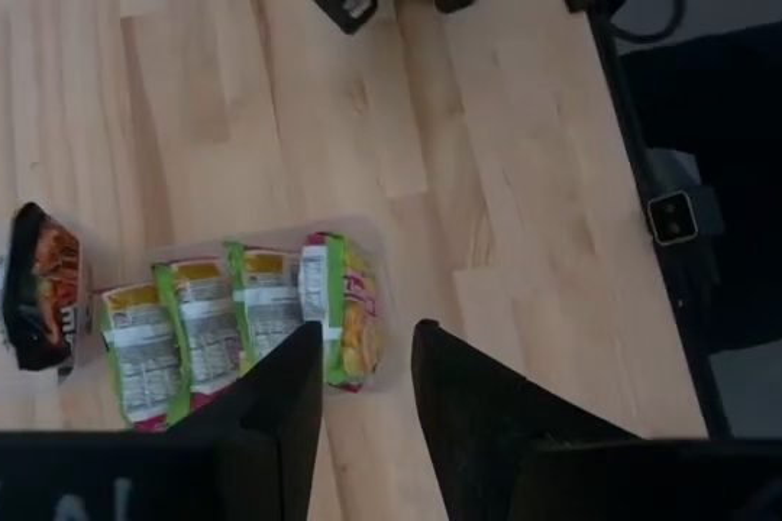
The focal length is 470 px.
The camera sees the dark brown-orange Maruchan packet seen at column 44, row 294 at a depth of 325 millimeters.
